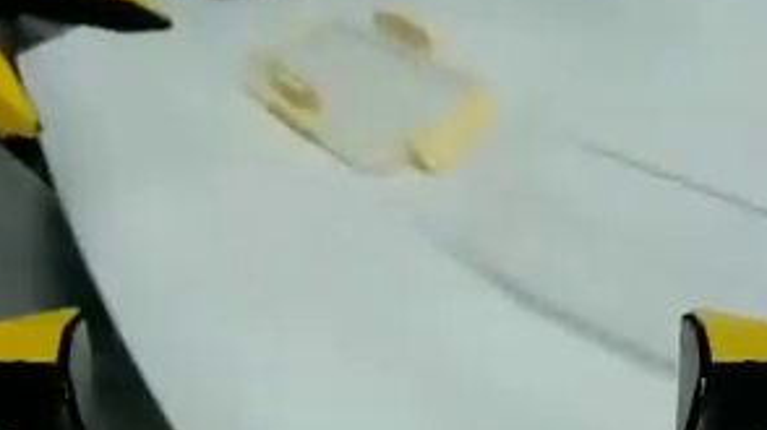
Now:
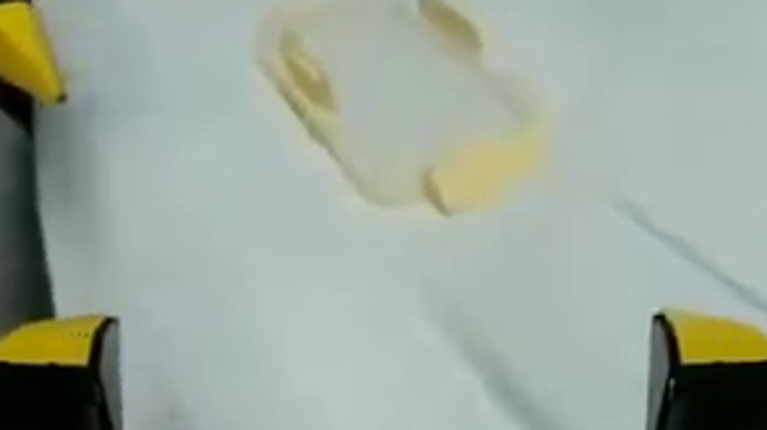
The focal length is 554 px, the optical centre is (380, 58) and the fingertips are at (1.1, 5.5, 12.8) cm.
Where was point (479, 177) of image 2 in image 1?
[453, 142]
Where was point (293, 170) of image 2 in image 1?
[288, 165]
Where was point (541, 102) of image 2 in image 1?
[496, 79]
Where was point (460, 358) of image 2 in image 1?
[464, 269]
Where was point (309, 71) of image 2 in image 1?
[293, 85]
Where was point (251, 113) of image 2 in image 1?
[244, 129]
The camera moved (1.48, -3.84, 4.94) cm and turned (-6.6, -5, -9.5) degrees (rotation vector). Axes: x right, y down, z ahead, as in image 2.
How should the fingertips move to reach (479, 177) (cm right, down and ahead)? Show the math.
In image 1: (453, 142)
Lens distortion: small
With the camera's turn undone = (453, 142) rotated by (6.6, 5, 9.5) degrees = (492, 93)
Disparity in y = 93 − 177 = -84 px
Pixels from centre = 93 − 58 = 35 px
Depth = (focal length × move down − pixels from centre × move ahead) ÷ disparity = (554 × (-3.84) − 35 × 4.94) ÷ (-84) = (-2127.36 − 172.9) ÷ (-84) = -2300.26 ÷ (-84) = 27.4 cm
Right of the camera ≈ 5.1 cm
Down from the camera ≈ 6.1 cm
Offset = (right, down, depth) − fingertips = (5.1, 6.1, 27.4) − (1.1, 5.5, 12.8) = (4.0, 0.6, 14.6) cm
Between the fingers? no
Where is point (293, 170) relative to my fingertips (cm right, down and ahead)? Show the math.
In image 1: (288, 165)
Lens distortion: small
With the camera's turn undone = (288, 165) rotated by (6.6, 5, 9.5) degrees = (327, 87)
Disparity in y = 87 − 170 = -83 px
Pixels from centre = 87 − 58 = 29 px
Depth = (focal length × move down − pixels from centre × move ahead) ÷ disparity = (554 × (-3.84) − 29 × 4.94) ÷ (-83) = (-2127.36 − 143.26) ÷ (-83) = -2270.62 ÷ (-83) = 27.4 cm
Right of the camera ≈ -4.4 cm
Down from the camera ≈ 5.7 cm
Offset = (right, down, depth) − fingertips = (-4.4, 5.7, 27.4) − (1.1, 5.5, 12.8) = (-5.5, 0.2, 14.6) cm
Between the fingers? no
